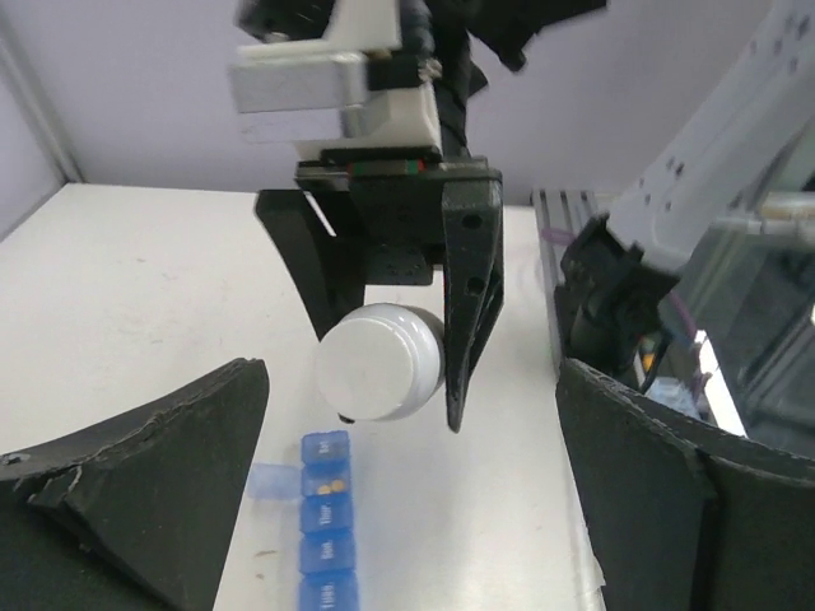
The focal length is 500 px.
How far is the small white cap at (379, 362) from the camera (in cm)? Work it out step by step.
Actual size ≈ 5.1 cm
Edge pixels: (316, 362), (442, 362)
Size in the image = 442 − 316 = 126 px
Distance = focal length × actual size ÷ size in the image = 500 × 5.1 ÷ 126 = 20.2 cm
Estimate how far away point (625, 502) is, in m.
0.099
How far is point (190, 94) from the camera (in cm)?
67.5
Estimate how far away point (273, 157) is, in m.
0.728
